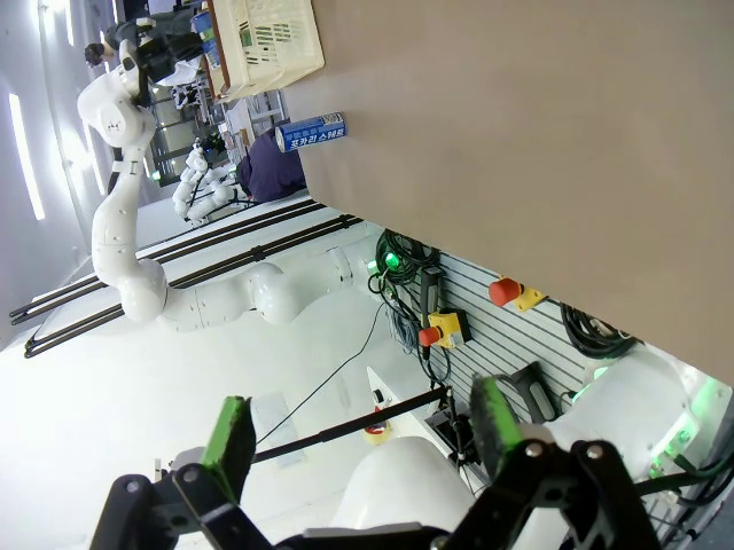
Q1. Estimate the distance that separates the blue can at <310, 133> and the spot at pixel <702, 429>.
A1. ~0.811 meters

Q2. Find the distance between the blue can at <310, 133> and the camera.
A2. ~0.766 meters

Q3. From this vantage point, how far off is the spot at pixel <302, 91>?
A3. ~0.954 meters

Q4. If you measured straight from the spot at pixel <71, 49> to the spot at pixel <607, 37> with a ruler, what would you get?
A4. ~5.709 meters

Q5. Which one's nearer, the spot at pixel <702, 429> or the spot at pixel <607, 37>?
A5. The spot at pixel <607, 37>

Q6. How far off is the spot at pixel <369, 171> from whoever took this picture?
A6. ~0.754 meters

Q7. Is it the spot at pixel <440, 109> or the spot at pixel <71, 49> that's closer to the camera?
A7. The spot at pixel <440, 109>

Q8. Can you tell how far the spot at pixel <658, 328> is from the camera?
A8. ~0.296 meters

